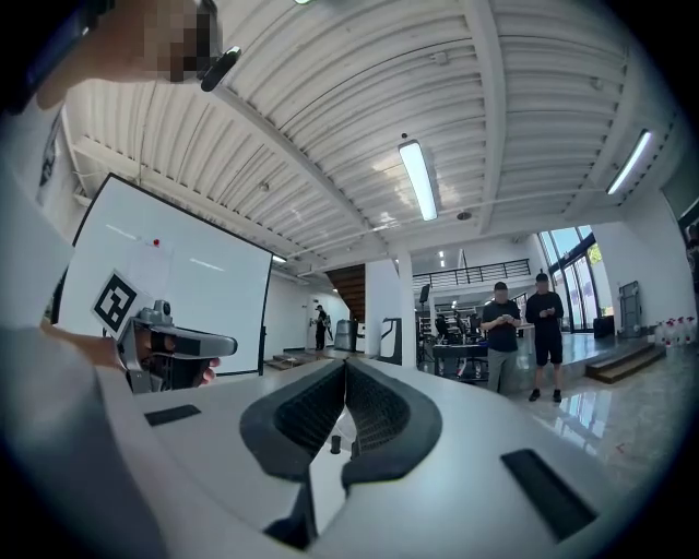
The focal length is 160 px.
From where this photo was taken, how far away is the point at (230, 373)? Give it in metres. approx. 0.841 metres
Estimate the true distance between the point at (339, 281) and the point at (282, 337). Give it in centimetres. approx. 243.6 centimetres
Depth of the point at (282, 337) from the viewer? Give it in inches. approx. 181.9 inches
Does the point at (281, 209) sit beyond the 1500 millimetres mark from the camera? yes
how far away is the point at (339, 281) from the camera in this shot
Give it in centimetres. approx. 481.6 centimetres
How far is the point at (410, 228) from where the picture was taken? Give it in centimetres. approx. 291.9 centimetres
